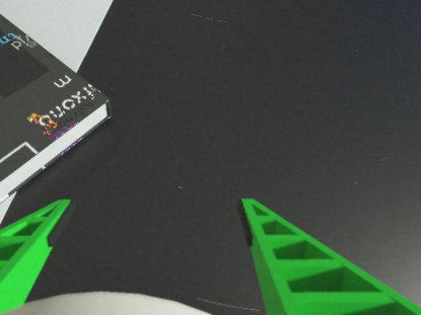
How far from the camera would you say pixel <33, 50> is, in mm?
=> 236
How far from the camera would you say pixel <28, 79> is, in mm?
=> 222
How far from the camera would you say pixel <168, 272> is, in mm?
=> 203
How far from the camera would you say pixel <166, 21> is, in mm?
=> 310
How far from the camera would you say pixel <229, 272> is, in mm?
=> 210
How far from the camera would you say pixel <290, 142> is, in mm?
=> 267
